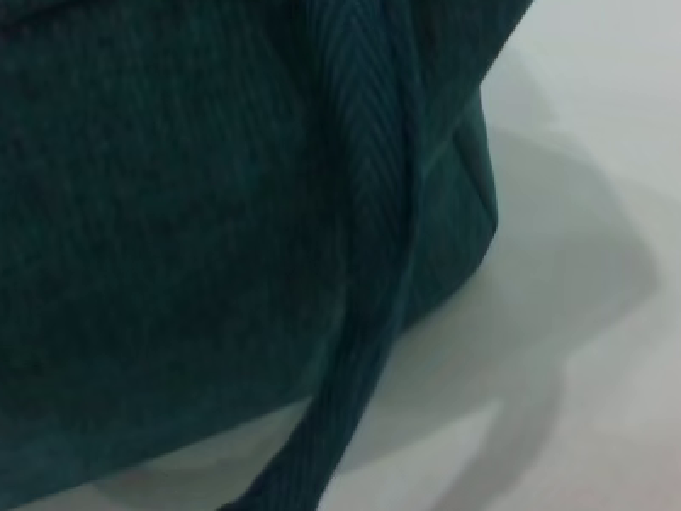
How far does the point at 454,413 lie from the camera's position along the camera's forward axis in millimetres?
288

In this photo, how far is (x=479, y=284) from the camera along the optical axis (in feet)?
1.04

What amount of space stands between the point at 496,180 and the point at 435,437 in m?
0.10

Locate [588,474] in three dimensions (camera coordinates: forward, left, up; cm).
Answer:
(27.5, -6.4, -5.7)

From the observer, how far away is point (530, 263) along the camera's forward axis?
1.057ft

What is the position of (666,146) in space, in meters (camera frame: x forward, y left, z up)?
(0.354, -0.109, 0.037)

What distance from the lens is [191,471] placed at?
0.28m

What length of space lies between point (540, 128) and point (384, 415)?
5.14 inches

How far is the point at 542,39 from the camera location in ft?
1.31

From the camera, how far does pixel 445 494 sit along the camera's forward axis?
10.74 inches

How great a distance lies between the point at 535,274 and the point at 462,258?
0.04m

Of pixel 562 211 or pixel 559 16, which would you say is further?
pixel 559 16

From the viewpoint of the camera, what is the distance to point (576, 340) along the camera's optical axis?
0.992 feet

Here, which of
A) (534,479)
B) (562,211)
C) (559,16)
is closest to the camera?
(534,479)

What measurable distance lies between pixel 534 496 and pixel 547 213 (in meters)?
0.10

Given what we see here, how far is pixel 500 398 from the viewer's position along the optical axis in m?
0.29

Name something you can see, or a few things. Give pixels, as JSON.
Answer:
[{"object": "ribbed strap", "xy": [372, 155]}]

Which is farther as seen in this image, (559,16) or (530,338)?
(559,16)
